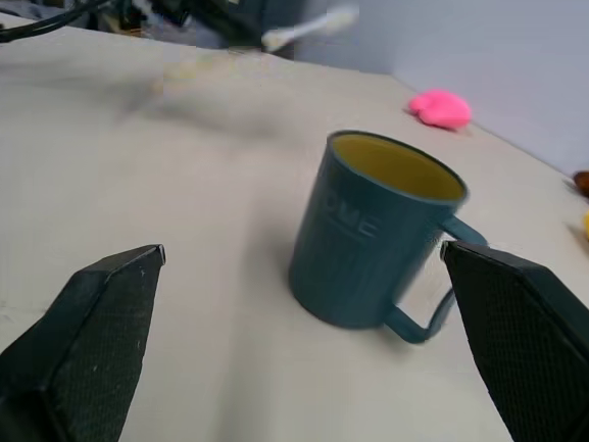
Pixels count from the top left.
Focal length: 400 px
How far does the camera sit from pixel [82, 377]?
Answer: 6.0 cm
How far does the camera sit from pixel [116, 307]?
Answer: 7.3 cm
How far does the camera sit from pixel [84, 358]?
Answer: 6.0 cm
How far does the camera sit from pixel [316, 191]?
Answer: 22.3 cm
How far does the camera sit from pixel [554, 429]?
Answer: 6.3 cm
